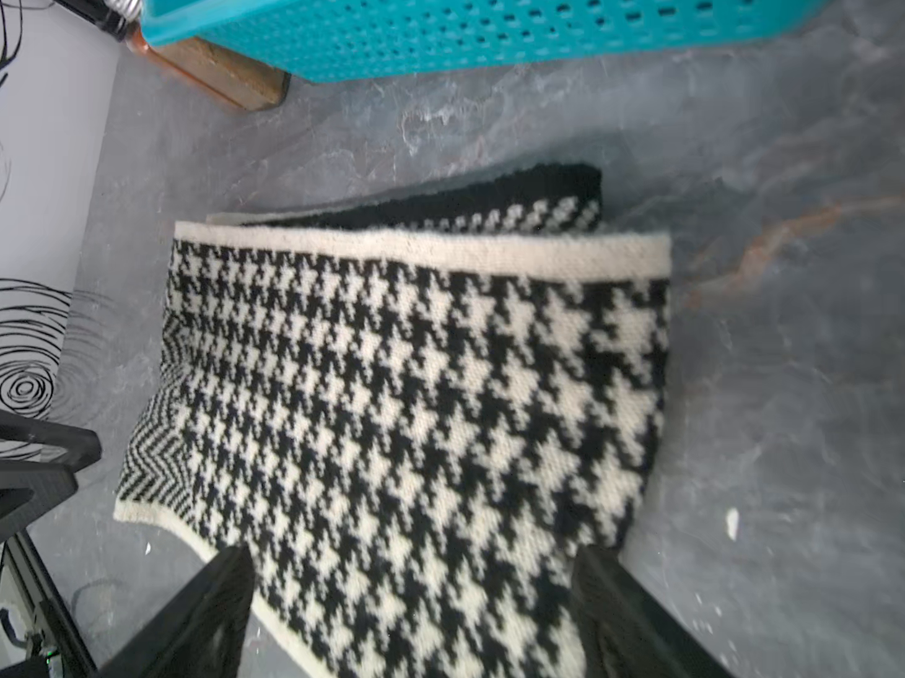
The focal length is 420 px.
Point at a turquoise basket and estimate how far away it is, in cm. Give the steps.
Location: (336, 18)
Endpoints: (141, 20), (803, 20)
Size in pixels = 803 - 141 = 662 px
Real size ≈ 31.3 cm
Distance from the camera = focal length · real size / size in pixels = 420 · 31.3 / 662 = 19.9 cm
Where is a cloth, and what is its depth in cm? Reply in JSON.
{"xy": [402, 418], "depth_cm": 20.6}
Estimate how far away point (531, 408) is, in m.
0.17
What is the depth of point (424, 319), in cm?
20.1
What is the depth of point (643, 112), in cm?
17.3
